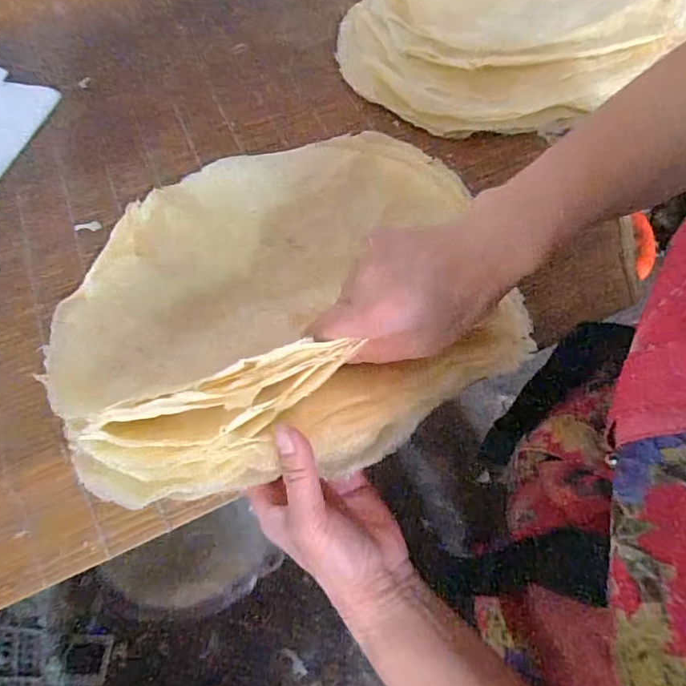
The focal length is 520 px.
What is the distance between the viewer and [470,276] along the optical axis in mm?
275

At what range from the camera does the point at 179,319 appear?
1.476ft

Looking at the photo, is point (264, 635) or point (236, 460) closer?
point (236, 460)

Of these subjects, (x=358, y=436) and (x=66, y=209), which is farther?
(x=66, y=209)

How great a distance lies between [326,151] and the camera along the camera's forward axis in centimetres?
51.9

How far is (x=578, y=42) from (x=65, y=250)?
596 mm

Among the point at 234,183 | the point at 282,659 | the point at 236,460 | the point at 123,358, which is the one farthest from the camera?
the point at 282,659

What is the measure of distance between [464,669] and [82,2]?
3.254 feet

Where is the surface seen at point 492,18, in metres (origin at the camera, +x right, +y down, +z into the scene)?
(0.183, -0.398, 0.636)

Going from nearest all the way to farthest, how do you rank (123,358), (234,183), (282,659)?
(123,358) < (234,183) < (282,659)

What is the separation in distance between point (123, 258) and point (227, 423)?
24.9 centimetres

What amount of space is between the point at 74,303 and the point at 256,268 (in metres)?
0.16

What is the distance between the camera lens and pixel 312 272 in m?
0.48

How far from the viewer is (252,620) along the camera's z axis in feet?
3.51

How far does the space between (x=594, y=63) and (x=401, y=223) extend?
293mm

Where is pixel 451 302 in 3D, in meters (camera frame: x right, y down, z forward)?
(0.057, -0.021, 0.273)

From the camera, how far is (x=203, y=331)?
44.0cm

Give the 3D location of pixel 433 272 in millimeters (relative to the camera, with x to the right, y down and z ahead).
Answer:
(47, -37, 274)

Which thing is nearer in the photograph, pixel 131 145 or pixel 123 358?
pixel 123 358

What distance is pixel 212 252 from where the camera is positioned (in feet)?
1.62

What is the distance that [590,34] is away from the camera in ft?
1.90

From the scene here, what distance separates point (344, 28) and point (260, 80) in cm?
13.5

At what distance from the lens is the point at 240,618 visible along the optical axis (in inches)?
42.20
